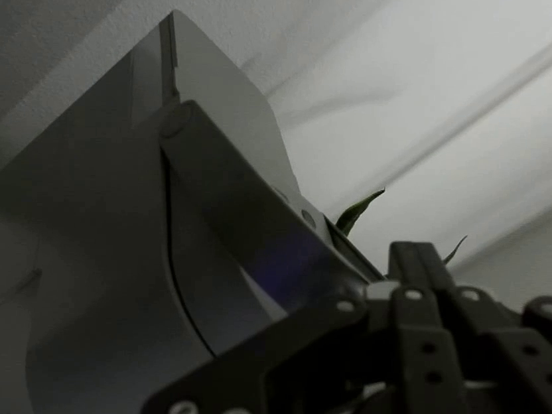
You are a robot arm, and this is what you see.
Looking through the camera, the lid near (256, 211) is about 0.192 m away.
Looking through the camera, point (486, 106) is about 0.723 m away.
Looking through the camera, point (403, 189) is about 0.809 m away.
Looking through the camera, point (483, 101) is about 0.717 m away.
Looking through the camera, point (290, 267) is about 0.181 m away.
Looking through the camera, point (245, 199) is about 0.196 m away.
